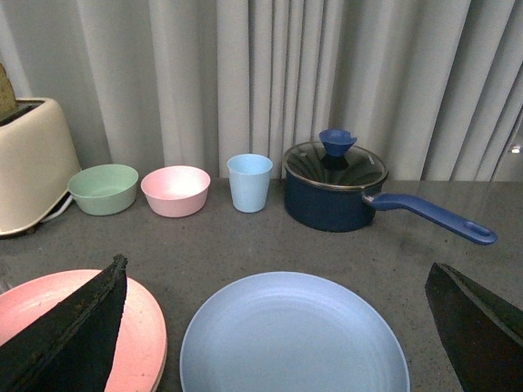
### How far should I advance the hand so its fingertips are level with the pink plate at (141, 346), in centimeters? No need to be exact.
17 cm

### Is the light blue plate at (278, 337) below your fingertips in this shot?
yes

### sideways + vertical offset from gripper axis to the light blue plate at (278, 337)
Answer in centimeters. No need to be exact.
3 cm to the right, 27 cm down

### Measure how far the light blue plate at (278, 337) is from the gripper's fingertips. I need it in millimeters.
329 mm

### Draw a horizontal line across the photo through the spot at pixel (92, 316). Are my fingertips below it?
no

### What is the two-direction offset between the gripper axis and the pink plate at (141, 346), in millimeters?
114 mm to the left, 255 mm down

